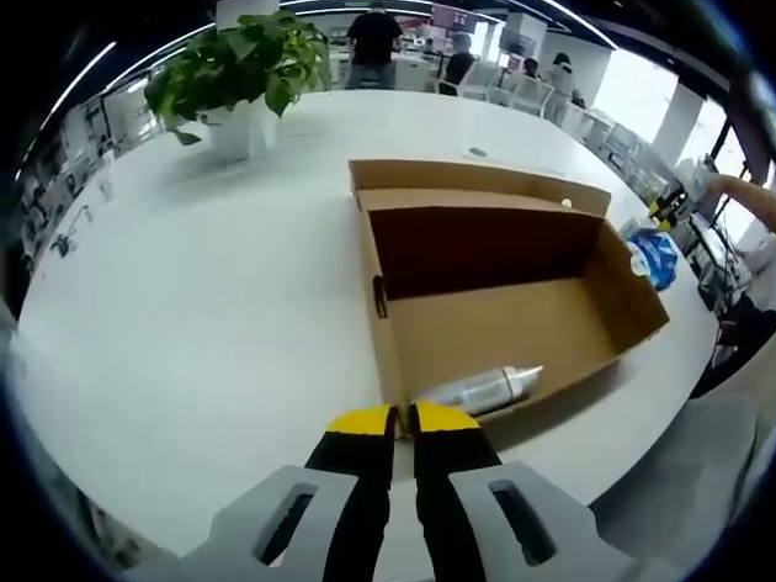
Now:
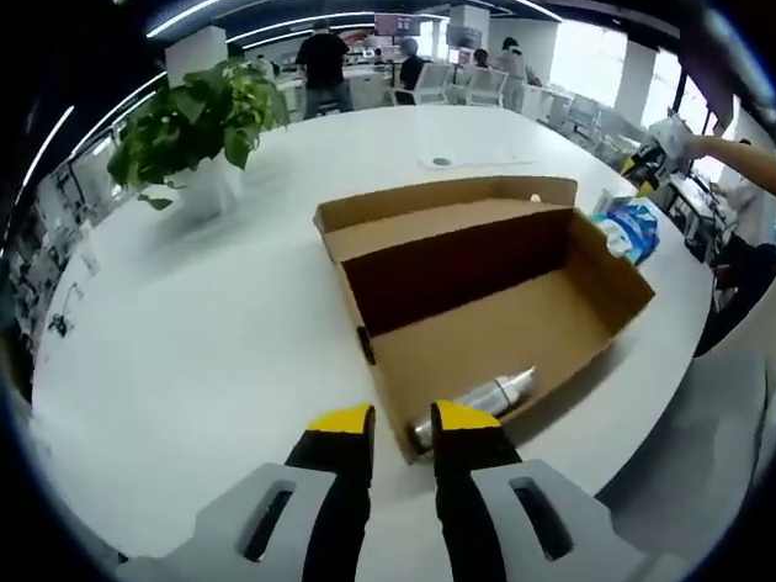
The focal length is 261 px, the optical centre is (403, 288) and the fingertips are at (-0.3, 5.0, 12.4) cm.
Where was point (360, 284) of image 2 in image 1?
[383, 237]
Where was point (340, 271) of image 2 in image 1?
[365, 222]
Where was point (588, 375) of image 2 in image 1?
[590, 387]
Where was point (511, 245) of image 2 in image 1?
[538, 240]
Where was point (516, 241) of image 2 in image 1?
[544, 236]
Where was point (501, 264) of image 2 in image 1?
[524, 257]
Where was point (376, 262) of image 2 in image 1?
[403, 220]
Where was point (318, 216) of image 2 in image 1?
[350, 169]
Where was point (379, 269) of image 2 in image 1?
[406, 228]
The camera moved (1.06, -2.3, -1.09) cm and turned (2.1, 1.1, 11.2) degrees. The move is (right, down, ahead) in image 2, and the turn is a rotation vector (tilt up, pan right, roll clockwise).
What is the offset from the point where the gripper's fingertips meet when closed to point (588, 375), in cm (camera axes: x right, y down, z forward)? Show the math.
Same point in image 1: (590, 387)
Lens distortion: too large to triangulate
Estimated depth ≈ 22.3 cm
Right of the camera ≈ 20.3 cm
Down from the camera ≈ 9.6 cm
Offset = (right, down, depth) - fingertips = (20.3, 9.6, 22.3) - (-0.3, 5.0, 12.4) = (20.6, 4.6, 9.9) cm
Between the fingers? no
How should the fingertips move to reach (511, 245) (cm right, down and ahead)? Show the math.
Same point in image 1: (538, 240)
Lens distortion: too large to triangulate
Estimated depth ≈ 26.9 cm
Right of the camera ≈ 12.0 cm
Down from the camera ≈ -4.7 cm
Offset = (right, down, depth) - fingertips = (12.0, -4.7, 26.9) - (-0.3, 5.0, 12.4) = (12.3, -9.7, 14.5) cm
Between the fingers? no
